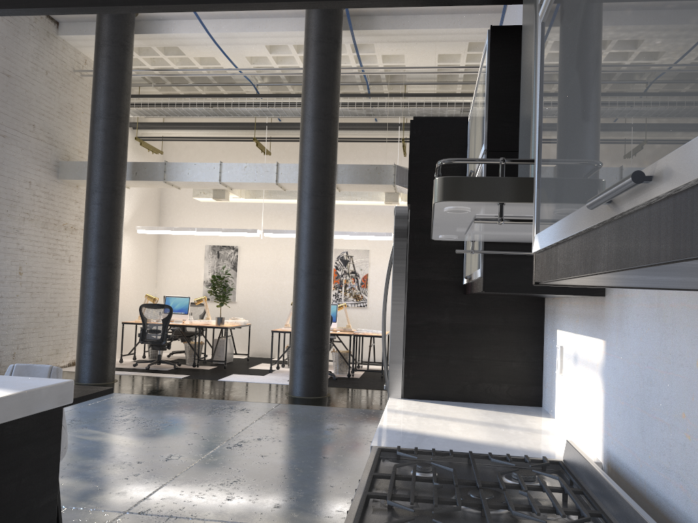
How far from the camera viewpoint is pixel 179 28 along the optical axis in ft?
29.9

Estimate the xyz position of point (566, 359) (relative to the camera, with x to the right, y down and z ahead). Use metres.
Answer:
(0.81, 0.33, 2.24)

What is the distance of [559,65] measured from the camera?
79 centimetres

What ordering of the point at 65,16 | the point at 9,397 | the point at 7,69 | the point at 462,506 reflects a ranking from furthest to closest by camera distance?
the point at 65,16
the point at 7,69
the point at 9,397
the point at 462,506

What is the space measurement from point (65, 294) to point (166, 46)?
4.31m

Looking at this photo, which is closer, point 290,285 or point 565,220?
point 565,220

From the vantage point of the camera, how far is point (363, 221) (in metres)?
12.5

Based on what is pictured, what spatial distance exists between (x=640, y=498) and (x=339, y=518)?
252cm

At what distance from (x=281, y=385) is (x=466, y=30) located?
5.78 metres

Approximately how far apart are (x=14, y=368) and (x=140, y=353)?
9881 millimetres

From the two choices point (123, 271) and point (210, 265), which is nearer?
point (123, 271)

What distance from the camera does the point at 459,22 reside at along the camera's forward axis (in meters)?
8.58

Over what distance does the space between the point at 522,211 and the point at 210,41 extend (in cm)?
920

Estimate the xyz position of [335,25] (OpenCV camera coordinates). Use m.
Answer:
(-0.19, -3.34, 8.22)

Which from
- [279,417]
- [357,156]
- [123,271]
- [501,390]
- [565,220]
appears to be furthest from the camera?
[357,156]

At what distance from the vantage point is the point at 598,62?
23.7 inches

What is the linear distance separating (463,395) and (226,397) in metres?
5.51

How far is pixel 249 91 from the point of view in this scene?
11621 mm

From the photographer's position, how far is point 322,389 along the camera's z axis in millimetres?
8043

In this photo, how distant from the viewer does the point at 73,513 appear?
3554mm

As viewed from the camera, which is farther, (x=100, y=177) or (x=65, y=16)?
(x=65, y=16)

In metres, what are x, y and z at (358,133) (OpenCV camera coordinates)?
(0.17, -2.62, 11.47)

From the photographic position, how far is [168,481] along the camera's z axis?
13.9ft
